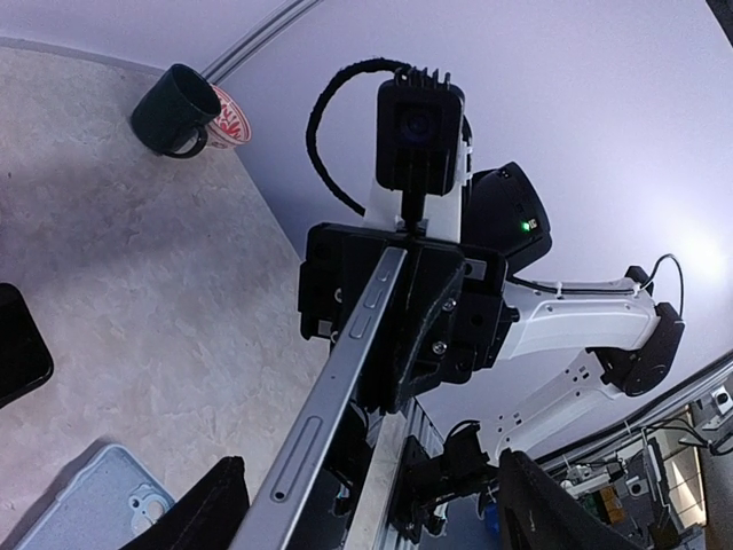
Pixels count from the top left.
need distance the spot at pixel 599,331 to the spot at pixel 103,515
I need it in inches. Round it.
17 in
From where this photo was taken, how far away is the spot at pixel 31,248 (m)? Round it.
0.24 m
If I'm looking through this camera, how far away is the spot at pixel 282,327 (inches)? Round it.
20 in
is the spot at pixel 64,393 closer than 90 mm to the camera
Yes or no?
No
